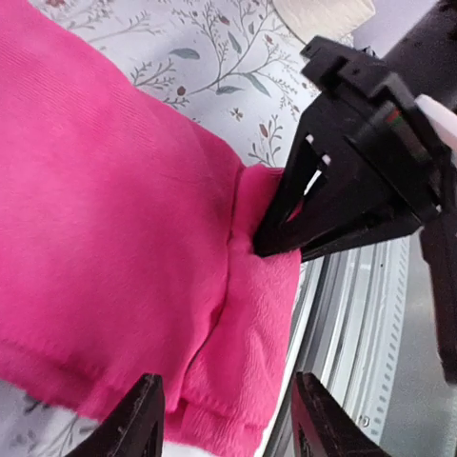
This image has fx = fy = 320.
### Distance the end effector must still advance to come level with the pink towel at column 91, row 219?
Around 4.5 centimeters

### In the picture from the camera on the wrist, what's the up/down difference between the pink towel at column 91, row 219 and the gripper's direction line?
3.8 centimeters up

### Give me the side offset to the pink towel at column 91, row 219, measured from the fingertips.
5.3 centimeters to the left

